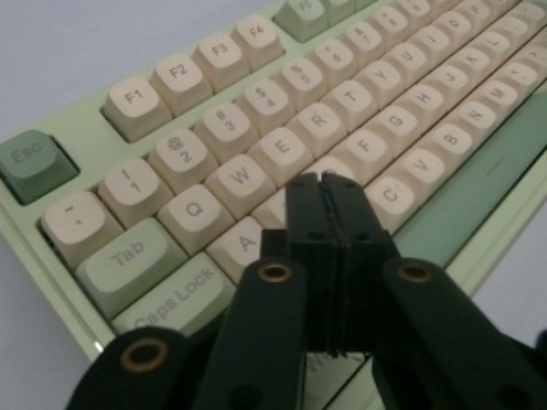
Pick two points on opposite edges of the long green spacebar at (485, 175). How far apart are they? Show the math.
True size: about 1.7 cm
Opposite edges: (470, 160), (505, 194)
Size in the image = sqrt((505 - 470)^2 + (194 - 160)^2) = 49 px
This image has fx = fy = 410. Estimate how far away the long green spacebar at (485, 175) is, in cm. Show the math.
Depth = focal length * true size / size in the image = 410 * 1.7 / 49 = 14.2 cm
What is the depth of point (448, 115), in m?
0.17
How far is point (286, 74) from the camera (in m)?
0.16
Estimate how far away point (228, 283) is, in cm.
11.8
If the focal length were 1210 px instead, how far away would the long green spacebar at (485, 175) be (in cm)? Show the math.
Depth = focal length * true size / size in the image = 1210 * 1.7 / 49 = 42.0 cm
